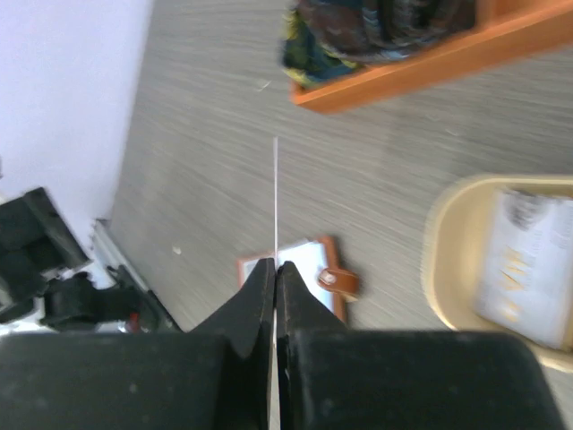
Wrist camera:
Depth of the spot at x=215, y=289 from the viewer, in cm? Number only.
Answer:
53.1
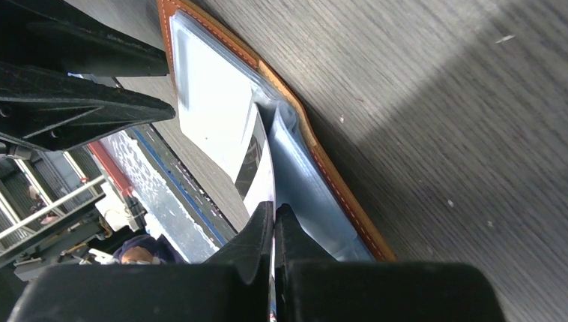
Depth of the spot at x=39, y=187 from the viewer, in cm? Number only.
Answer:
330.6
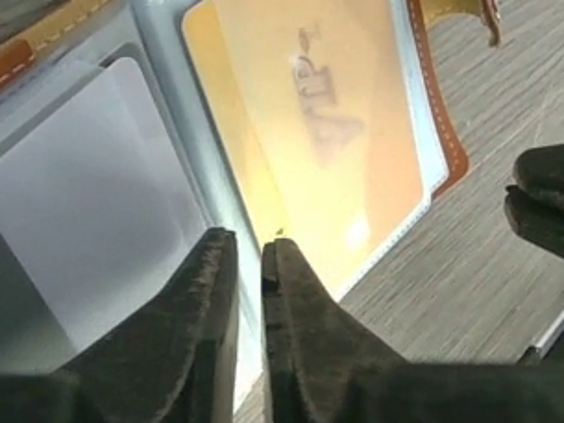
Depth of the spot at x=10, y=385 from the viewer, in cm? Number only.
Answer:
3.4
